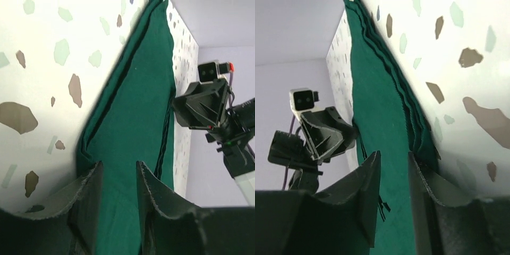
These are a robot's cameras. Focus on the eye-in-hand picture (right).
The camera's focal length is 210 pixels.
- Which one is closer to the lens, the spot at x=257, y=106 or the cloth at x=381, y=106, in this image?
- Going with the cloth at x=381, y=106.
- What's the distance between the spot at x=323, y=89 and the spot at x=387, y=90?
- Approximately 67.4 centimetres.
- How much distance separates the camera from the spot at x=325, y=53?
- That's 67.1 centimetres.
- Based on this photo, what's the distance between the cloth at x=381, y=106 and the spot at x=467, y=28?
- They're about 12.5 centimetres apart.
- For my depth test, please say which of the spot at x=412, y=81 and the spot at x=431, y=178 is the farther object.
- The spot at x=412, y=81 is the more distant one.
